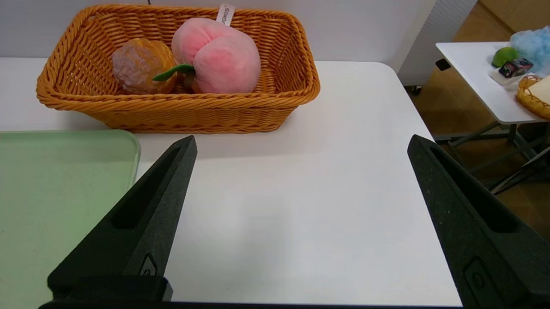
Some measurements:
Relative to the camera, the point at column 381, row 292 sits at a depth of 27.2 centimetres.
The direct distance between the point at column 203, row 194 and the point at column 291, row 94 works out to 15.2 centimetres.
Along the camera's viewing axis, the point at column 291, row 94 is 31.0 centimetres out.
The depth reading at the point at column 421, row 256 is 29.9 centimetres.
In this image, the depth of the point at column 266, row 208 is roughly 31.8 centimetres.
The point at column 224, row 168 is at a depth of 34.8 centimetres.
